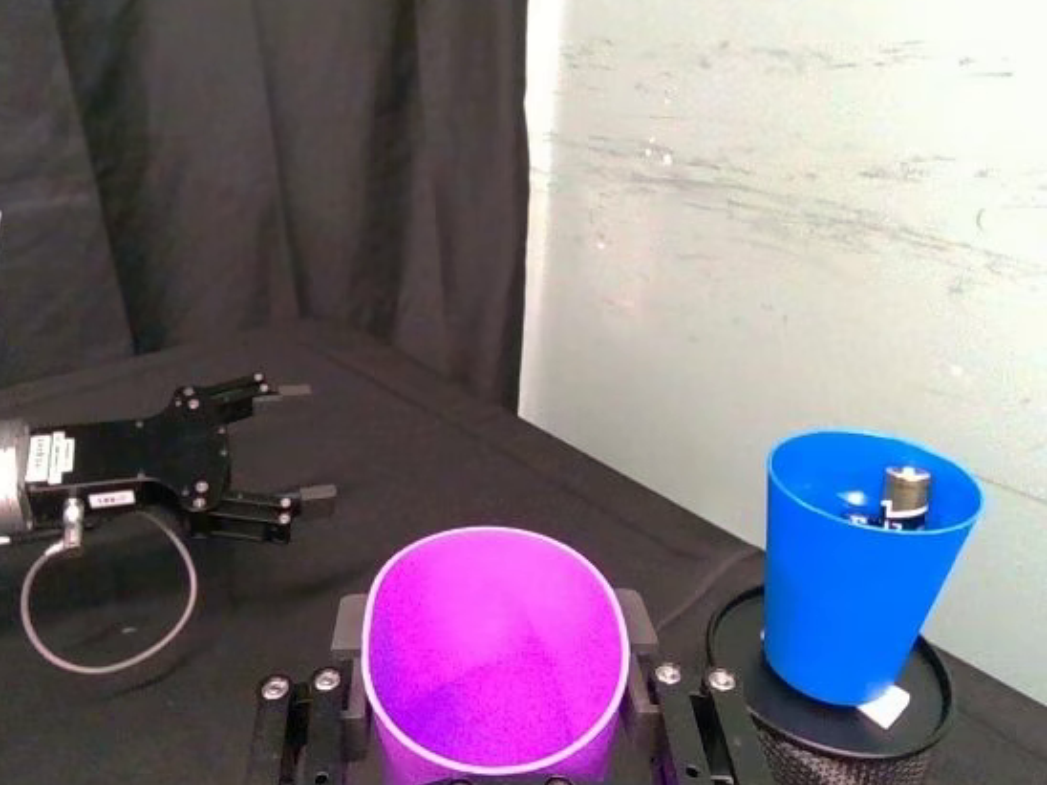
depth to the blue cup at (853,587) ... 23.4 centimetres
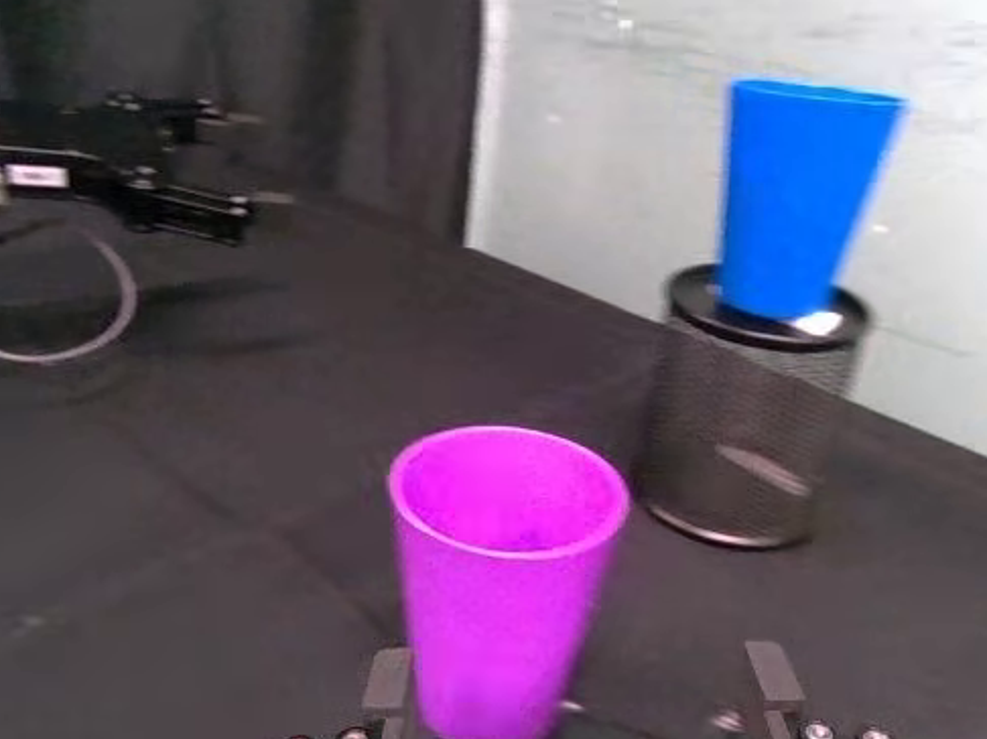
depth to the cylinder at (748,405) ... 31.1 centimetres
